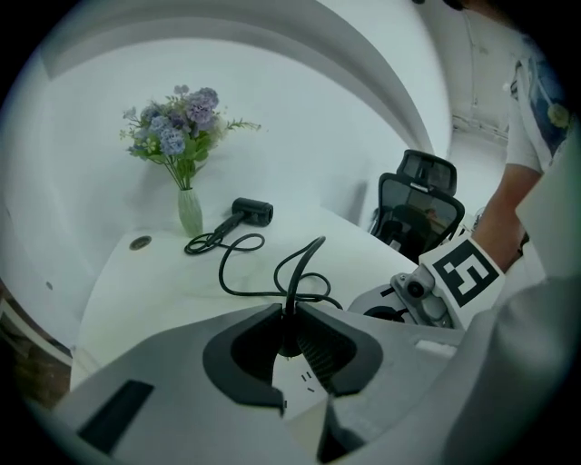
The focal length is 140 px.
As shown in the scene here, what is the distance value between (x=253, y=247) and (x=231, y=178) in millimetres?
257

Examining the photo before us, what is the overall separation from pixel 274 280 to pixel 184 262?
0.20m

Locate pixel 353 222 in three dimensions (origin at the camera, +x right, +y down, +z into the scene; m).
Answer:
(0.471, -0.076, 0.976)

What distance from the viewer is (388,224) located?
829 mm

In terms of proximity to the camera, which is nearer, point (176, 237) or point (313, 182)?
point (176, 237)

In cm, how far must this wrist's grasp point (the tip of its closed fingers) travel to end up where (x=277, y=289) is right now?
14.9

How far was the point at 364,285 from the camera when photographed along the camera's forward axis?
273mm

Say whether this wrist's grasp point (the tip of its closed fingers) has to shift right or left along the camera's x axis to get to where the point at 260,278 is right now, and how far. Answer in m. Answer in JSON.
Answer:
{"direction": "left", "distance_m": 0.067}

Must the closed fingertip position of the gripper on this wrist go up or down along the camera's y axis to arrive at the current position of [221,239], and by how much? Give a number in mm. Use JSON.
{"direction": "up", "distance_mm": 35}

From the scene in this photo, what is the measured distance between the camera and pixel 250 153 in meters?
0.41

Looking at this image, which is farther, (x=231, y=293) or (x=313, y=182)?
(x=313, y=182)

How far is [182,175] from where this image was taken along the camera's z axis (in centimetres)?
25.6

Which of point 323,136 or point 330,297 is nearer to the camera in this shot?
point 330,297

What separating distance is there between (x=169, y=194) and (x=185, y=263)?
24.4 cm

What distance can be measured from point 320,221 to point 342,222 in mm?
101

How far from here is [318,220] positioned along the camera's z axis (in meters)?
0.54

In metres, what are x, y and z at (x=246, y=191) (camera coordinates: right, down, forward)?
(-0.160, -0.148, 0.472)

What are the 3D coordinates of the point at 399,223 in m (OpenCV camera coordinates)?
(0.702, -0.053, 0.748)

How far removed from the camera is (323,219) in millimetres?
552

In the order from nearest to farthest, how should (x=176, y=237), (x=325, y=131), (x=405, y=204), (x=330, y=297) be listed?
(x=330, y=297), (x=176, y=237), (x=325, y=131), (x=405, y=204)

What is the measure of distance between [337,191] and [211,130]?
0.66 m

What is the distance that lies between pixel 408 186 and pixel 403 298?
0.80 m

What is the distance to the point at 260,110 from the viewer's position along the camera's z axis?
1.164 ft

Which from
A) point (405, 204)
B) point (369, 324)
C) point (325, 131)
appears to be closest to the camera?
point (369, 324)

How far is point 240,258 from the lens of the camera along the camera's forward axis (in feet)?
0.98

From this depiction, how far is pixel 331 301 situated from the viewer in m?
0.23

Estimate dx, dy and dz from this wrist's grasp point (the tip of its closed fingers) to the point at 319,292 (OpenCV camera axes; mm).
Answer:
(46, 63, 137)
